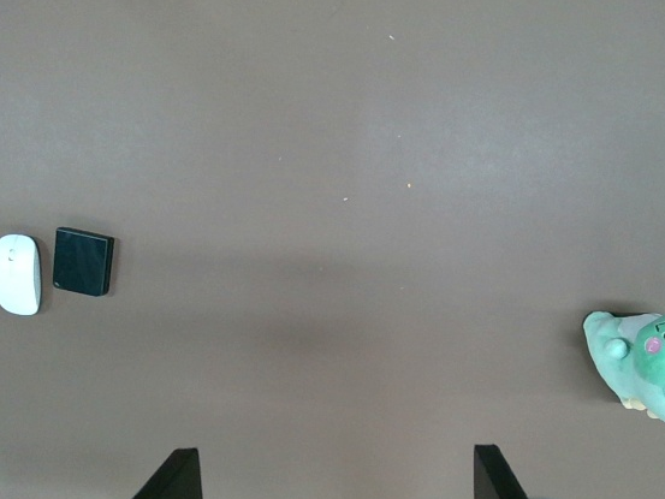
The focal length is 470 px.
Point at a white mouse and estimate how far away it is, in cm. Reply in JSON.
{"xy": [17, 256], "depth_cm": 62.1}
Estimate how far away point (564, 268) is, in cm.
59.6
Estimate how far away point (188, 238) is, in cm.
62.2
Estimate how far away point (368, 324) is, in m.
0.63
